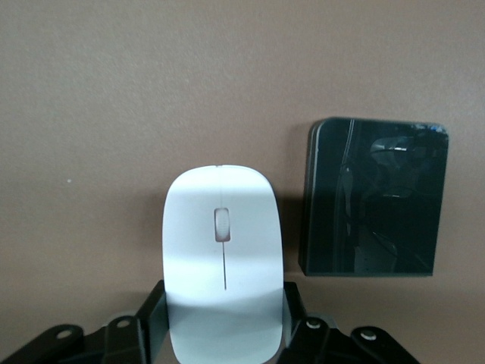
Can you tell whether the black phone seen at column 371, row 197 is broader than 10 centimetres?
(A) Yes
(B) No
B
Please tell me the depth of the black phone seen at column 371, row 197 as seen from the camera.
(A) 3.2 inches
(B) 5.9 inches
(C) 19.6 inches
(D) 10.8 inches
B
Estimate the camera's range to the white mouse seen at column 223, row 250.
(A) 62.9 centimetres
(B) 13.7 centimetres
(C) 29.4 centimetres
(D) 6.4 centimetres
B
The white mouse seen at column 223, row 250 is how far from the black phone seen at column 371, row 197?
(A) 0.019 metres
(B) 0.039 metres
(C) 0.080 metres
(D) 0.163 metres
C
